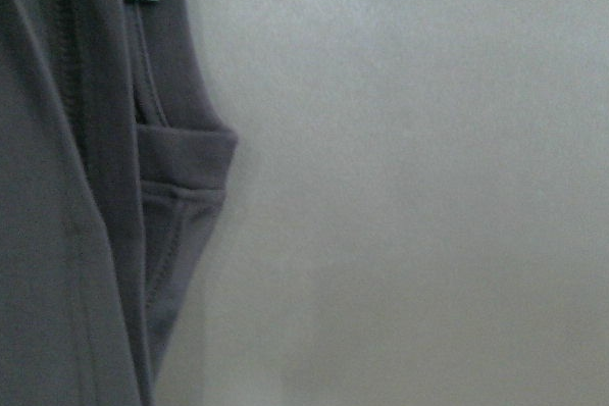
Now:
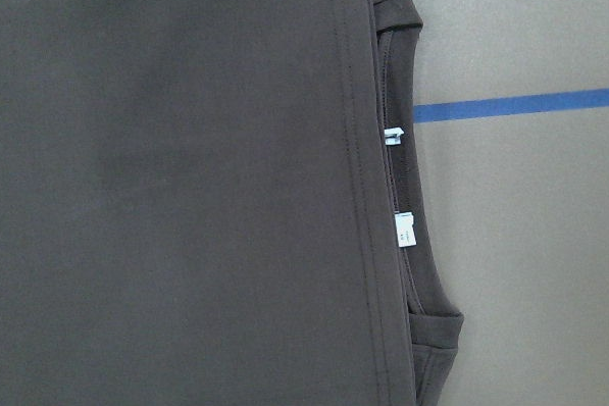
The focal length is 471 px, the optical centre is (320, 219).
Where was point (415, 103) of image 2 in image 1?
out of view
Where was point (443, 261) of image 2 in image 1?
[206, 41]
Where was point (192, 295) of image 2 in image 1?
out of view
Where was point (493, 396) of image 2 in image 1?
[281, 273]
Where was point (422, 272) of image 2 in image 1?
[167, 54]
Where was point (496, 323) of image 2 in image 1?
[290, 154]
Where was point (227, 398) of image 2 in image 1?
out of view
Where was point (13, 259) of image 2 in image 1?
out of view
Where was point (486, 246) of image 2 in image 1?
[279, 23]
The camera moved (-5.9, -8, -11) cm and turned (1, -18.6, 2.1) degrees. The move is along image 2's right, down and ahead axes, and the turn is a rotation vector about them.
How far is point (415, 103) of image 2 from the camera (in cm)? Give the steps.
Match in image 1: out of view, so can't triangulate
Estimated depth ≈ 27.3 cm
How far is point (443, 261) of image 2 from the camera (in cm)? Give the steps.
Match in image 1: (206, 41)
Lens distortion: small
Without the rotation = (206, 41) rotated by (-1, 18.6, -2.1) degrees = (355, 56)
Shift in y = 56 − 261 = -205 px
Pixels from centre = 56 − 219 = -163 px
Depth = (focal length × move down − pixels from centre × move ahead) / shift = (471 × (-8) − (-163) × (-11)) / (-205) = (-3768 − 1793) / (-205) = -5561 / (-205) = 27.1 cm
